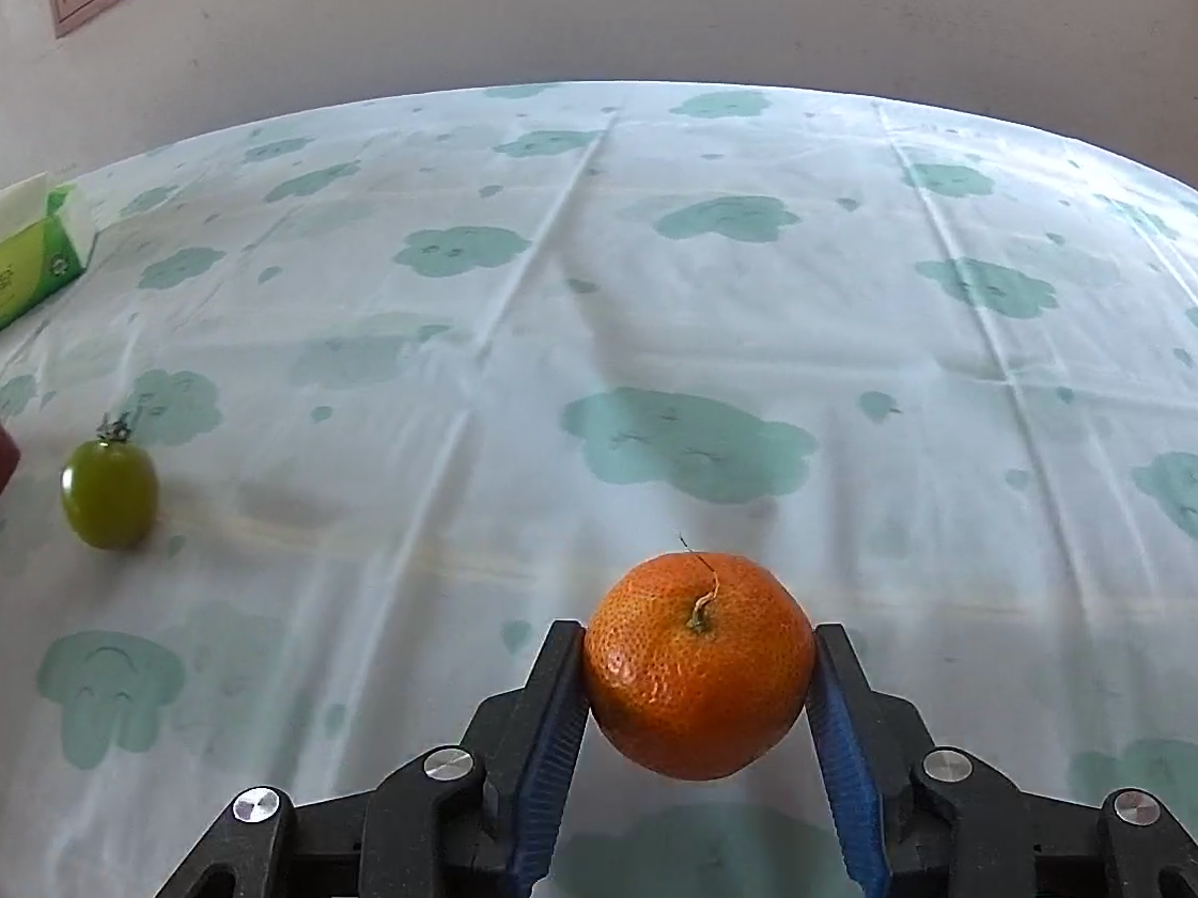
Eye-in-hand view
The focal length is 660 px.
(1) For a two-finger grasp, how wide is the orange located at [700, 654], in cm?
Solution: roughly 3.8 cm
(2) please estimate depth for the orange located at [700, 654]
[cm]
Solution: roughly 9.7 cm
